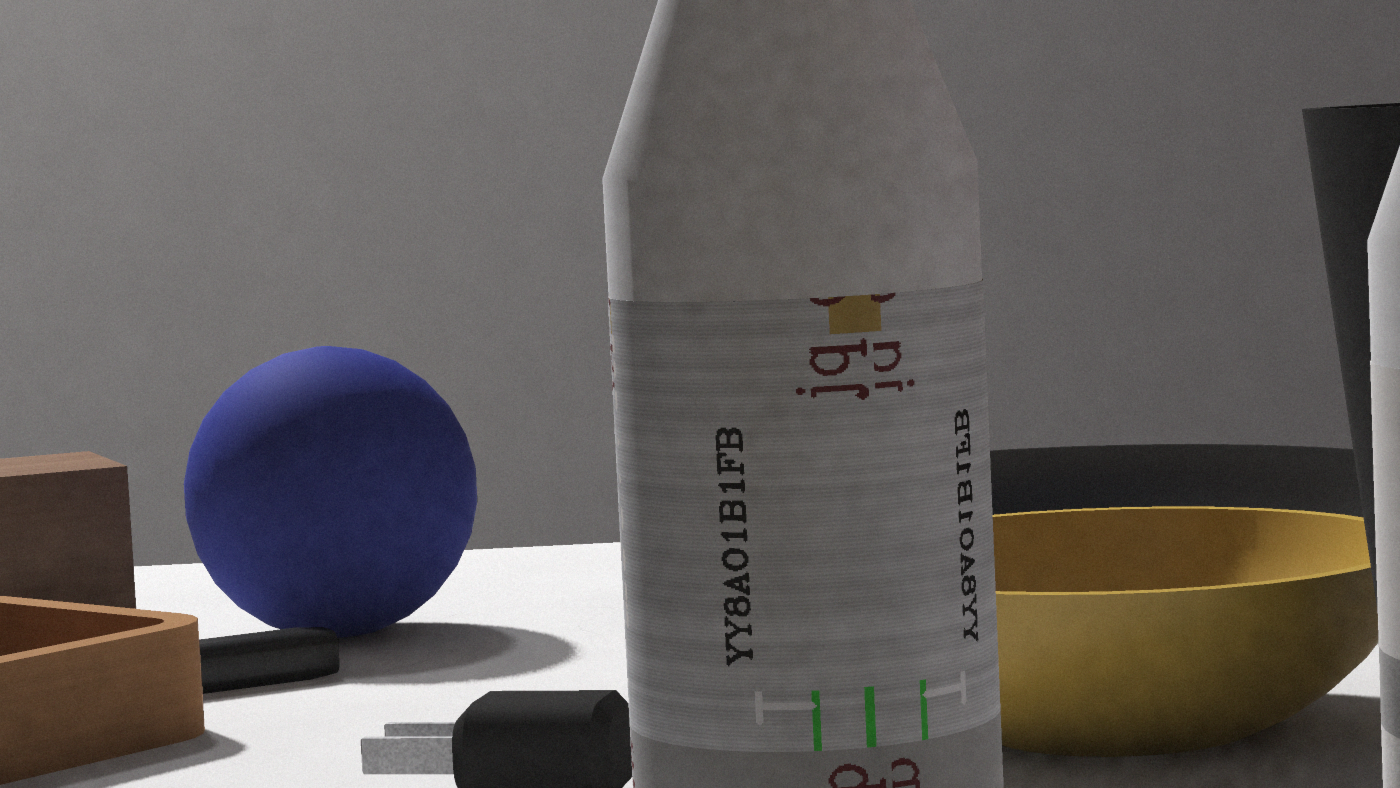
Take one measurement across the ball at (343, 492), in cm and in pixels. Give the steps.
Physical size: about 6.5 cm
Edge pixels: (186, 468), (474, 512)
Size in pixels = sqrt((474 - 186)^2 + (512 - 468)^2) = 291 px
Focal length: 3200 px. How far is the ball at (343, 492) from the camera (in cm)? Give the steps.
Distance = focal length * physical size / size in pixels = 3200 * 6.5 / 291 = 71.5 cm
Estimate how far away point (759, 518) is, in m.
0.398
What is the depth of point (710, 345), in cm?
39.8
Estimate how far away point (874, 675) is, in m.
0.400
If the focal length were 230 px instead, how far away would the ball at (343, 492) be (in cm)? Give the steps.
Distance = focal length * physical size / size in pixels = 230 * 6.5 / 291 = 5.1 cm
